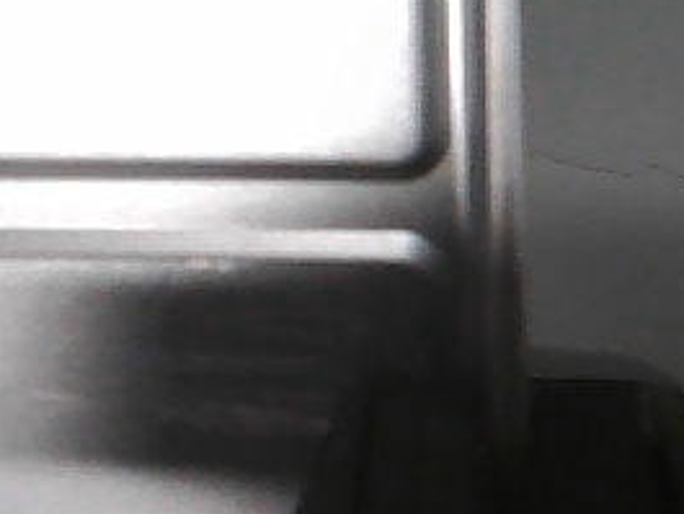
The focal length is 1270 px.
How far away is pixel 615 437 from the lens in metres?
0.103

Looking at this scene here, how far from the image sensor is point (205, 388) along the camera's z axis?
0.135 m

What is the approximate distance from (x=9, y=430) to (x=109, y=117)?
0.037 m

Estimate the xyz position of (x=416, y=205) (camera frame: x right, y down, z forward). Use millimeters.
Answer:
(7, -5, 118)

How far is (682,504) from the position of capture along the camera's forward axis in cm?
9.2

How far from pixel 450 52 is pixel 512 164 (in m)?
0.012

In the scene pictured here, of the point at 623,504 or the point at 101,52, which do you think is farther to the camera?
the point at 101,52

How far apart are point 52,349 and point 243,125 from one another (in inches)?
1.37

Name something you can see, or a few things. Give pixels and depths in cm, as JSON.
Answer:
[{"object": "tray", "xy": [58, 16], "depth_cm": 12.4}]

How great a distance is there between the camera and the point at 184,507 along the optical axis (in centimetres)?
14.0

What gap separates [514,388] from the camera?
0.110 meters

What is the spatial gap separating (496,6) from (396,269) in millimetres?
27

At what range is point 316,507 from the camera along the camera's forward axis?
95 millimetres

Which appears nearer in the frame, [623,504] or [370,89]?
[623,504]

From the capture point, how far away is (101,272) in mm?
135

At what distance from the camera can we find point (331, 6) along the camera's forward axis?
0.381ft

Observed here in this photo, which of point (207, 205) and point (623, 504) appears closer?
point (623, 504)

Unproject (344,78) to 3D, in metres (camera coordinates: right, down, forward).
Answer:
(0.000, -0.017, 0.118)
